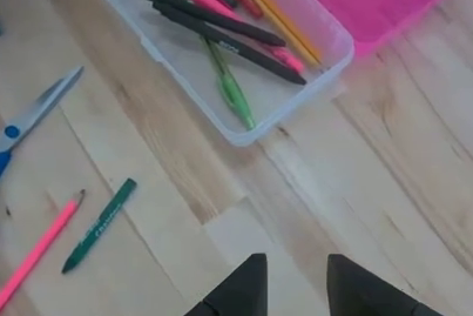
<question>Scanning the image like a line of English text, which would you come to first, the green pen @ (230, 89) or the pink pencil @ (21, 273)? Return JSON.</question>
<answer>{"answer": "the pink pencil"}</answer>
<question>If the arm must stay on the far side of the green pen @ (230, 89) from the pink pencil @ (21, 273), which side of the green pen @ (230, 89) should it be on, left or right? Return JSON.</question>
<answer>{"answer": "right"}</answer>
